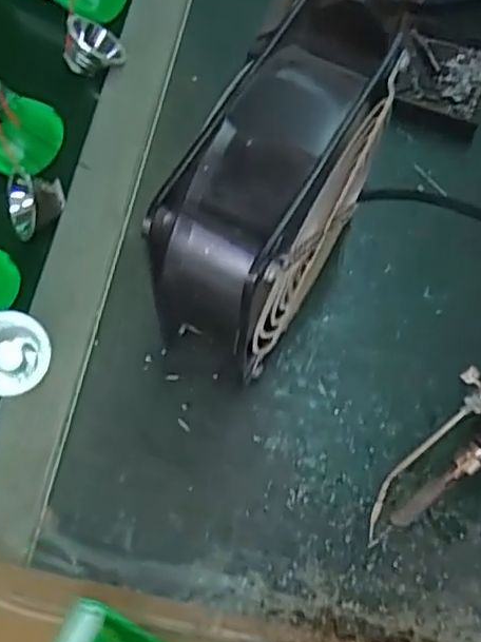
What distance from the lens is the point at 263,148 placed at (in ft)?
0.914

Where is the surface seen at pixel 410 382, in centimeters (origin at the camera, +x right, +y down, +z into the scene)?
(9.7, 3.5, 39.6)

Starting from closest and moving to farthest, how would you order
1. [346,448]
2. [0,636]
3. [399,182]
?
[0,636] < [346,448] < [399,182]

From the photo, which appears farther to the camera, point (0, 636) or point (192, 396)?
point (192, 396)

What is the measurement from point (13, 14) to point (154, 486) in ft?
1.125

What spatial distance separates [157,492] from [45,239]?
163 millimetres

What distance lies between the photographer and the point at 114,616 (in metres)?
0.321

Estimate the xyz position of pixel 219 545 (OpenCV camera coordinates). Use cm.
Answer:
(-1.1, 11.7, 35.8)

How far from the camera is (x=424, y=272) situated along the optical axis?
42.2 cm

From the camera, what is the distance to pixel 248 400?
1.273 feet

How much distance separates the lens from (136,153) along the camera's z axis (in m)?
0.414

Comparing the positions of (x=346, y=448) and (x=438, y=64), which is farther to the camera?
(x=438, y=64)

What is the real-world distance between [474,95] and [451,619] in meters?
0.318

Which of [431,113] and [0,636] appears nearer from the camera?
[0,636]

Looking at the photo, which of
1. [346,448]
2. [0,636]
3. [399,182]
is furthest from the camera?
[399,182]

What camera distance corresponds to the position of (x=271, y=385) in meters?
0.393

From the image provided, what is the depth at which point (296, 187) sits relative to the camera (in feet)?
0.887

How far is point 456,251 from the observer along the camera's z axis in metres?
0.429

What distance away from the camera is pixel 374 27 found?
0.407 meters

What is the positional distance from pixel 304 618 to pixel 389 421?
0.374 feet

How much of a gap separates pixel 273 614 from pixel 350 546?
5.3 centimetres

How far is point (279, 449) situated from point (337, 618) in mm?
90

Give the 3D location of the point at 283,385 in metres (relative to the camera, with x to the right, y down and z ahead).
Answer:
(0.024, 0.037, 0.393)
